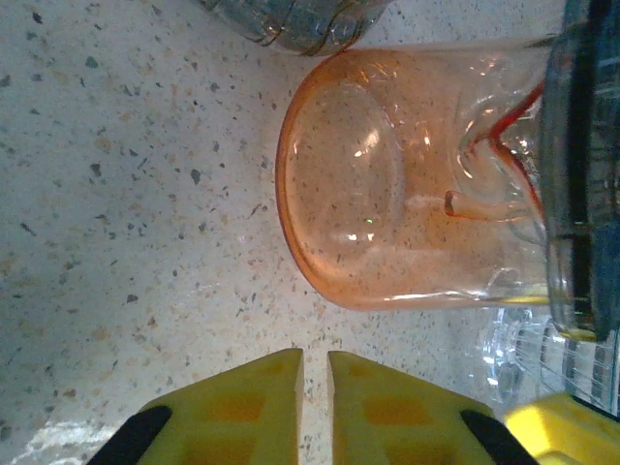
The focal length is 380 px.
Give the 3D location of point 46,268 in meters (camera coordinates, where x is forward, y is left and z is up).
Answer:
(0.089, 0.063, -0.009)

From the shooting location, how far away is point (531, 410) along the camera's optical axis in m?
0.156

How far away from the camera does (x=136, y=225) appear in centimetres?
10.3

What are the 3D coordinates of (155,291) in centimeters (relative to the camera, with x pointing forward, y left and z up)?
(10.8, 4.5, -1.7)

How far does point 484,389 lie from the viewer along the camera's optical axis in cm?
30.0

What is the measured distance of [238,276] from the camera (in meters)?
0.128

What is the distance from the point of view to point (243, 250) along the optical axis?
5.09 inches

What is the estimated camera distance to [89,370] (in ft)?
0.318

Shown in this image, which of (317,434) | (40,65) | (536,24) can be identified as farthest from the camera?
(536,24)

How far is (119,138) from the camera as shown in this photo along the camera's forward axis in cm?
9.9

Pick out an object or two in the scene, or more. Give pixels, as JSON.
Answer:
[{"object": "orange glass server", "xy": [358, 213]}]

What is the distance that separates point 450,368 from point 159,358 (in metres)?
0.206

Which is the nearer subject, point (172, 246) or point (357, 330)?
point (172, 246)

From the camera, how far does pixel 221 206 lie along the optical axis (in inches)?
4.81

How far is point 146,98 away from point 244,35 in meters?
0.040

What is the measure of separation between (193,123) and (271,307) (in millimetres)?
69

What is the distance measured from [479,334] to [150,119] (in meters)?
0.274

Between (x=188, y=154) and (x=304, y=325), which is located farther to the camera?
(x=304, y=325)
